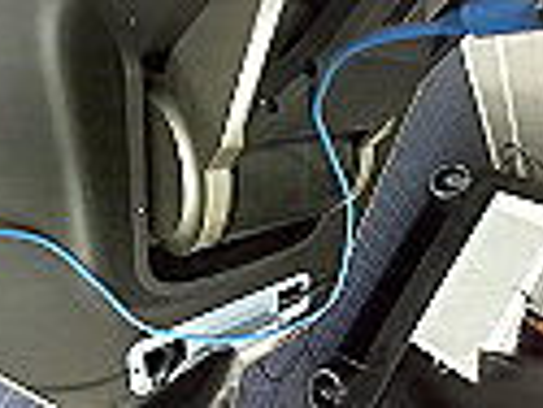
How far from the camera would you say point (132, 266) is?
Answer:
11.8 inches
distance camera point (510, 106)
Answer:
52.3 inches
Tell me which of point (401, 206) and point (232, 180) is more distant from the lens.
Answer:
point (401, 206)
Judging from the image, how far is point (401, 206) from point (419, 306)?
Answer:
13.6 inches
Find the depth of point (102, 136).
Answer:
10.5 inches
